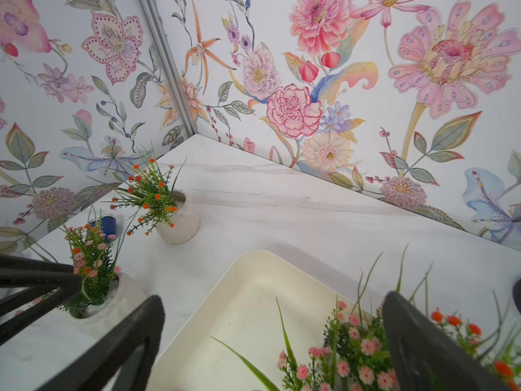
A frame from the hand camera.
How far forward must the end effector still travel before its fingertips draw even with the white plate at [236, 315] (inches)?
7.2

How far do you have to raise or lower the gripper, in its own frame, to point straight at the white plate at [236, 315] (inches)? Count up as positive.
-10.4

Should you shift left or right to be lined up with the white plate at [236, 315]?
left

